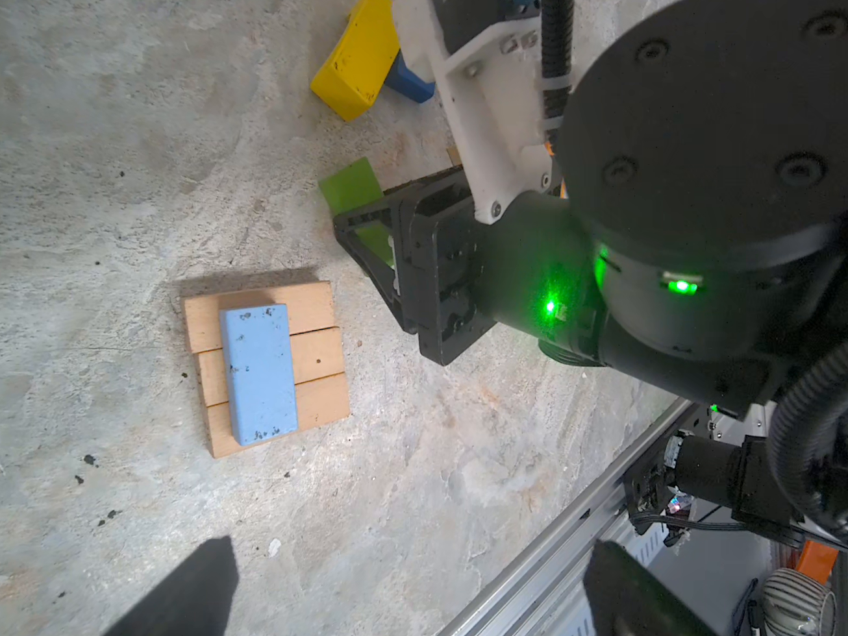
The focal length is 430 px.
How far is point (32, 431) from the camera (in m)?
0.183
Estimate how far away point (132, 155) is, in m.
0.201
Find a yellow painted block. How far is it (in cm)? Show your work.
Location: (350, 78)
Edges: (339, 40), (390, 69)
Size in pixels = √((390 - 339)² + (69 - 40)²) = 59 px
Physical size ≈ 3.1 cm
Depth = focal length · physical size / size in pixels = 430 · 3.1 / 59 = 22.6 cm
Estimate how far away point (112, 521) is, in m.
0.200
